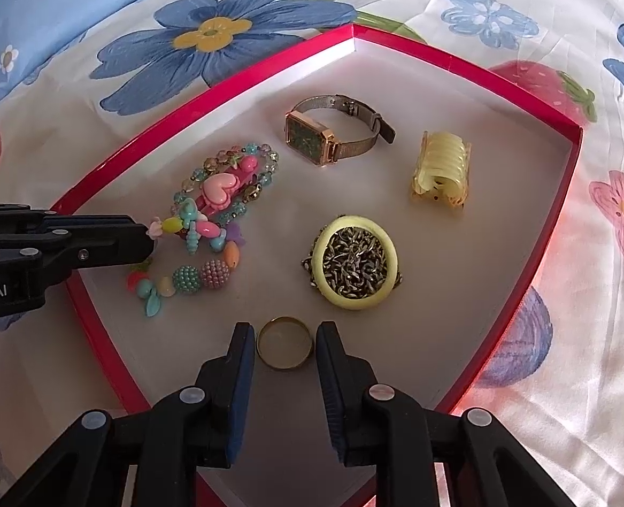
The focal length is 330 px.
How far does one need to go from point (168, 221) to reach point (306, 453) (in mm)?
118

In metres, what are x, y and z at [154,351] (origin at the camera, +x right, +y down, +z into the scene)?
(-0.069, 0.044, 0.130)

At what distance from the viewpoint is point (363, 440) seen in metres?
0.067

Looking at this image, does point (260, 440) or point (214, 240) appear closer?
point (260, 440)

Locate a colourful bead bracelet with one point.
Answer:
(189,279)

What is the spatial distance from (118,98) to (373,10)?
0.270m

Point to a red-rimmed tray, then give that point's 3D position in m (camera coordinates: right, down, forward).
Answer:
(533, 193), at (0.131, -0.034, 0.159)

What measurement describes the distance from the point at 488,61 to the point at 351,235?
0.833 feet

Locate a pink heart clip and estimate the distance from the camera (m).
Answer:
(221,193), 0.157 m

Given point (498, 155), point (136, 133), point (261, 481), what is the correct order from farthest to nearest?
point (136, 133) > point (498, 155) > point (261, 481)

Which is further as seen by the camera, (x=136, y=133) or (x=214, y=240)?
(x=136, y=133)

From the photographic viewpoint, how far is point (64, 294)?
0.421 feet

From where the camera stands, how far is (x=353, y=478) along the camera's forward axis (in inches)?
3.88

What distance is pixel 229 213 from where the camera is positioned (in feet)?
0.532

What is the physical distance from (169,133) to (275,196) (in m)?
0.087

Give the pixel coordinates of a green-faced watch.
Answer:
(322, 137)

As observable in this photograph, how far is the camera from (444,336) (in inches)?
4.98

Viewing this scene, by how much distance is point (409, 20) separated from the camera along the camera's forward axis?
0.271m

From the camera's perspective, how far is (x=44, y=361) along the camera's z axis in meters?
0.108

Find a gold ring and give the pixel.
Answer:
(284, 342)

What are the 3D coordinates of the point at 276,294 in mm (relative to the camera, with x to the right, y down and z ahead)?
(-15, 18, 142)

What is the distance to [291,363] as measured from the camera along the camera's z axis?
0.404ft

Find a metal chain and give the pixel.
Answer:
[354, 263]
